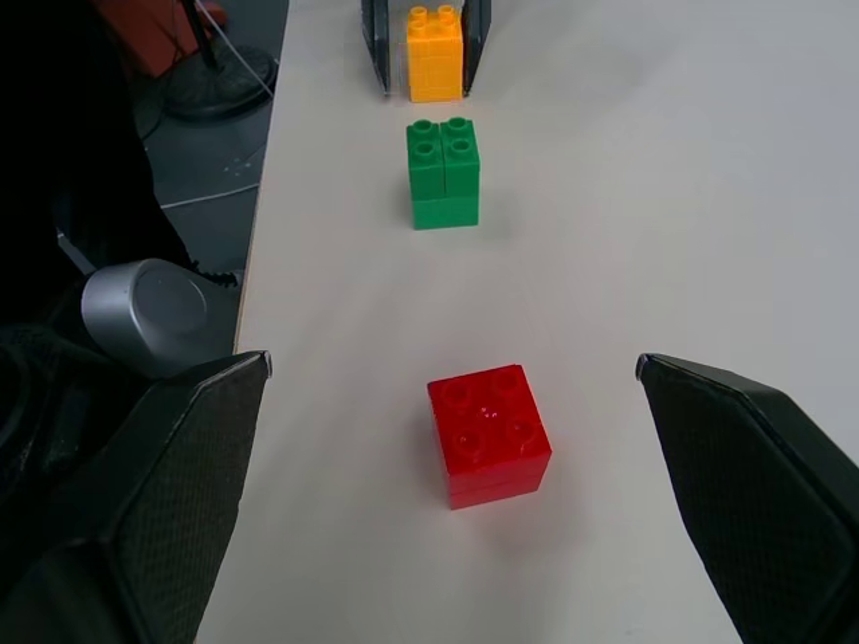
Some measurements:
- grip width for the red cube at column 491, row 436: 2.9 centimetres.
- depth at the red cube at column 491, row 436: 14.8 centimetres.
